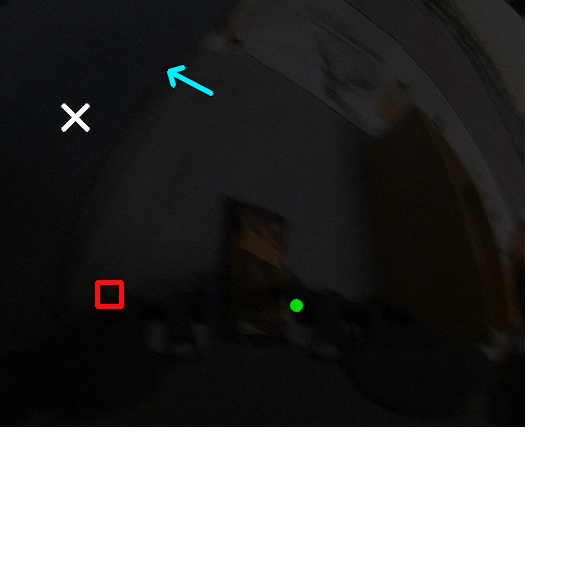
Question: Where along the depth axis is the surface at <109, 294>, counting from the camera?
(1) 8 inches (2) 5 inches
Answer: 2

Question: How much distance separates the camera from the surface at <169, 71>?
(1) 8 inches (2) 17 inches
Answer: 1

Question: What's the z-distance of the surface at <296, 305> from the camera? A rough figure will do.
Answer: 4 inches

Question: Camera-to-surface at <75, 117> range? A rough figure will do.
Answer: 3 inches

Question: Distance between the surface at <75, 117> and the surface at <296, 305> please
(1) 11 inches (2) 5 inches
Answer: 2

